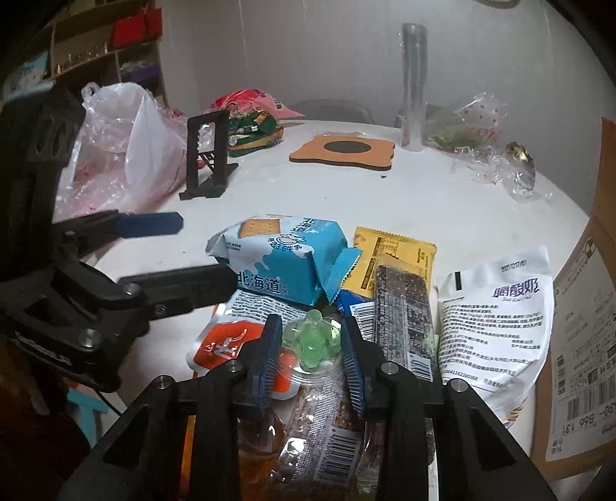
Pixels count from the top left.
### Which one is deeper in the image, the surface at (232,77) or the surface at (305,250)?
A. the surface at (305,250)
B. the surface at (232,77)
B. the surface at (232,77)

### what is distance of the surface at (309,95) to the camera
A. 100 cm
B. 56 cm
A. 100 cm

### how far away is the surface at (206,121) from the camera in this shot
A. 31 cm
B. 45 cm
A. 31 cm

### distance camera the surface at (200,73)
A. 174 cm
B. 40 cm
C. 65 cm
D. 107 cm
D. 107 cm

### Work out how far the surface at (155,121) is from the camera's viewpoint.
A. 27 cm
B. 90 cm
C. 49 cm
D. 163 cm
A. 27 cm

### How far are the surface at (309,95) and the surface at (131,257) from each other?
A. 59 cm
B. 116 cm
B. 116 cm

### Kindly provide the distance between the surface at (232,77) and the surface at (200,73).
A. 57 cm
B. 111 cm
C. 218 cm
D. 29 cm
D. 29 cm

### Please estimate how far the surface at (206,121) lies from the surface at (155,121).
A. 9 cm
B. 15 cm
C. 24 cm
A. 9 cm

